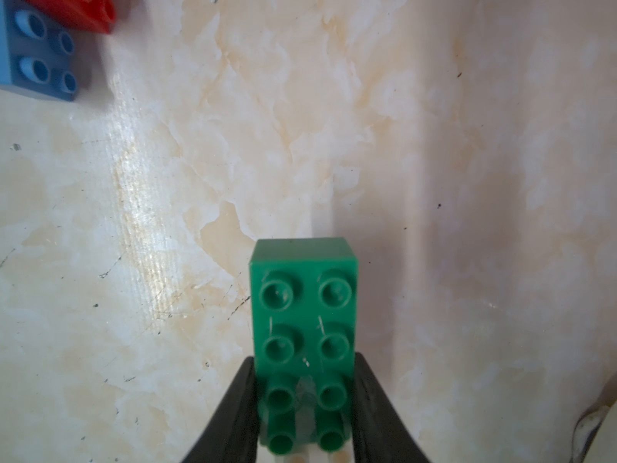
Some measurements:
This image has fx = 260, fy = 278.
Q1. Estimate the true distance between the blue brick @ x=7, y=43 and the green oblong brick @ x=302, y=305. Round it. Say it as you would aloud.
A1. Fifteen centimetres.

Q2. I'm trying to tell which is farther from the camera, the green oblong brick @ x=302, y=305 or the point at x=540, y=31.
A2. The point at x=540, y=31.

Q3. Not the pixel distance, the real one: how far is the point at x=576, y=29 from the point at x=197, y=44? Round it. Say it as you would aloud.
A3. Twenty-three centimetres.

